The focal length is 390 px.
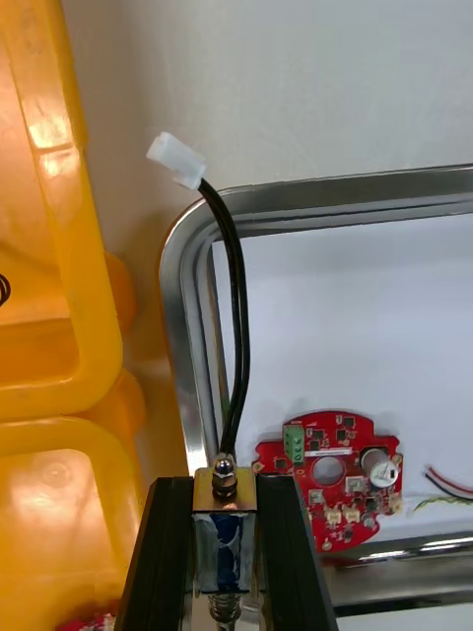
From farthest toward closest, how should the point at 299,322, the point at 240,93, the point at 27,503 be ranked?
the point at 27,503
the point at 299,322
the point at 240,93

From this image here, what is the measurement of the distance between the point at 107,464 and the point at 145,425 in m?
0.07

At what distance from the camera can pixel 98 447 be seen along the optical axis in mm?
152

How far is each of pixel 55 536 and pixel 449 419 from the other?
0.26m

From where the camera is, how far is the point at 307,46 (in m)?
0.18

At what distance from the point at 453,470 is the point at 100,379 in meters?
0.23

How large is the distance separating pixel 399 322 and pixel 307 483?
10.9 centimetres

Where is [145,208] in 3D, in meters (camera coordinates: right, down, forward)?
(-0.041, -0.048, 0.192)

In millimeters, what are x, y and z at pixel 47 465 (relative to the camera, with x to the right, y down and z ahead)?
(-107, 95, 229)

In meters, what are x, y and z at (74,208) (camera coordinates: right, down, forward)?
(-0.050, -0.032, 0.126)

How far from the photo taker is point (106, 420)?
0.506 feet

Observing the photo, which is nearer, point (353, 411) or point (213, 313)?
point (213, 313)

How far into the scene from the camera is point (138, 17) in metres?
0.17

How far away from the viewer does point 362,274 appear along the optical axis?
0.671 ft

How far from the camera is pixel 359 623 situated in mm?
256

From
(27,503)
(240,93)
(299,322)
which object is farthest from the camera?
(27,503)

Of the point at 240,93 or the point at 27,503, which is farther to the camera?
the point at 27,503

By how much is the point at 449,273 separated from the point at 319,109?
0.360 ft

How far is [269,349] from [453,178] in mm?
118

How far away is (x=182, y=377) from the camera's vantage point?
18.6 centimetres

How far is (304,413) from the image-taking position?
0.740 ft

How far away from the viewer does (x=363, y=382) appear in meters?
0.22

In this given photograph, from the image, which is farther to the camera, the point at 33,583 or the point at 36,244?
the point at 33,583
